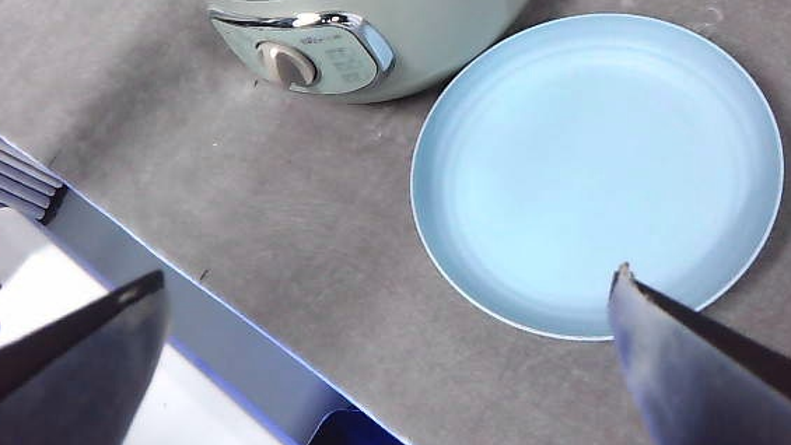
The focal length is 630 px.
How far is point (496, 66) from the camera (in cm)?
41.2
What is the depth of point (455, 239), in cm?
38.1
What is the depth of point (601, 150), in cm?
37.6
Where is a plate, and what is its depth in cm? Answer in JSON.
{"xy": [602, 140], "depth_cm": 37.8}
